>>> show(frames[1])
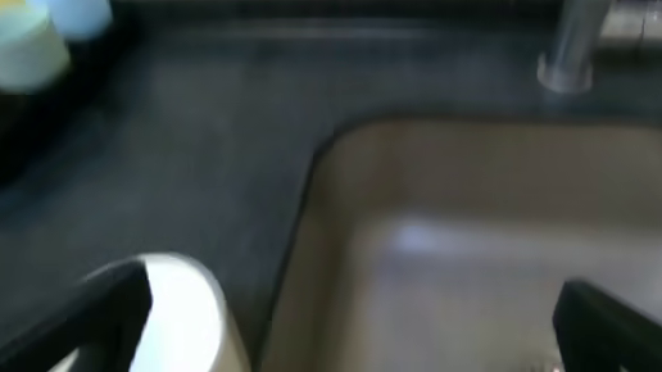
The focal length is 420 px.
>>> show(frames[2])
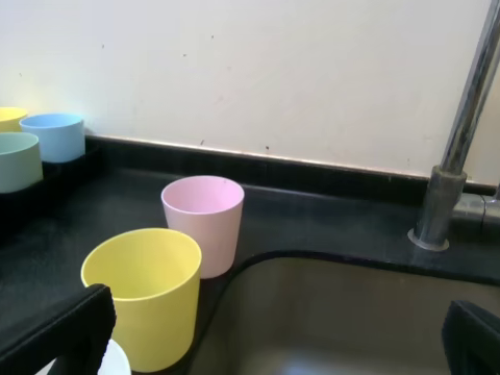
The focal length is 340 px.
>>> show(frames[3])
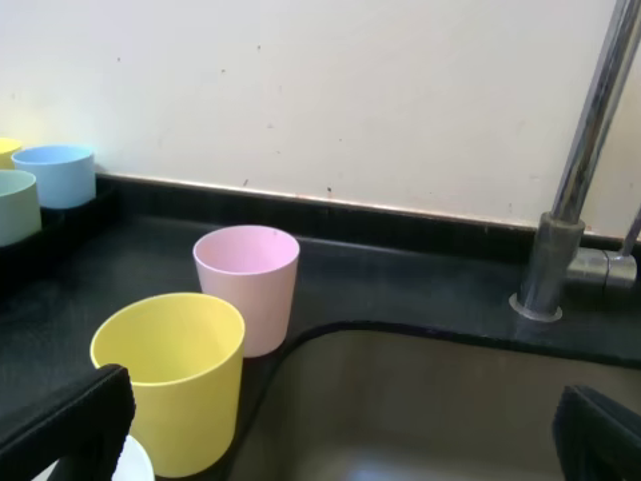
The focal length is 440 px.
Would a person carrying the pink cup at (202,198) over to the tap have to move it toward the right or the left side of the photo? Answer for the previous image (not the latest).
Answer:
right
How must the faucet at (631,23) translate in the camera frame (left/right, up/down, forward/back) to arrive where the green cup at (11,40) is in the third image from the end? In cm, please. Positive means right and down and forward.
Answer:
[-52, 1, 1]
